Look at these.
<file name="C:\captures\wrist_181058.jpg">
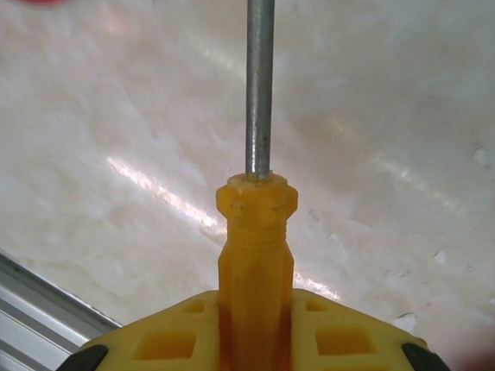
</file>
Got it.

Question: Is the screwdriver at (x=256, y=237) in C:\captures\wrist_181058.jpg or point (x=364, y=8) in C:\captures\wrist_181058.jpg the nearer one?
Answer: screwdriver at (x=256, y=237) in C:\captures\wrist_181058.jpg

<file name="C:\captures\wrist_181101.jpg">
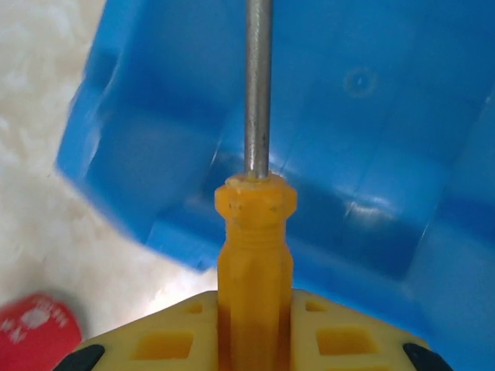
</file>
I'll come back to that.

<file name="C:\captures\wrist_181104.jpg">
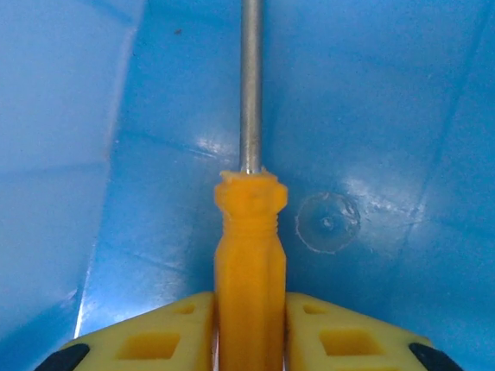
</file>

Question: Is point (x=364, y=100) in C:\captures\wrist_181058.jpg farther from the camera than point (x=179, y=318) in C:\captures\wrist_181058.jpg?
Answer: yes

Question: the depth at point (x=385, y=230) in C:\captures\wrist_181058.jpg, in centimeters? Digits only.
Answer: 17.7

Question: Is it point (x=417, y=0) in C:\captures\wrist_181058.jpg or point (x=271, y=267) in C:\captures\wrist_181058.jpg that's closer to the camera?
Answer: point (x=271, y=267) in C:\captures\wrist_181058.jpg

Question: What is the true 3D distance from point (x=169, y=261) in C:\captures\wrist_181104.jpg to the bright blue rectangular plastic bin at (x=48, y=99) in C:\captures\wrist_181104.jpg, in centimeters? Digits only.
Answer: 5.2

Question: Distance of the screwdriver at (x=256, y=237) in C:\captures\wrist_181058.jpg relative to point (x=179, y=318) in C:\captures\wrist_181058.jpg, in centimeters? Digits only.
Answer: 2.5

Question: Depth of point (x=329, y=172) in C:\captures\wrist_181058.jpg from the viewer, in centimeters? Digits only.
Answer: 17.4

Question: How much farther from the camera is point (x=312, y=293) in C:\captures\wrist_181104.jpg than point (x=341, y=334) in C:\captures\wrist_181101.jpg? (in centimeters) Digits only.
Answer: 2.2

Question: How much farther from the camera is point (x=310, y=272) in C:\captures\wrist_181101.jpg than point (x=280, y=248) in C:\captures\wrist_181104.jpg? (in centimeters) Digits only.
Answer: 8.1

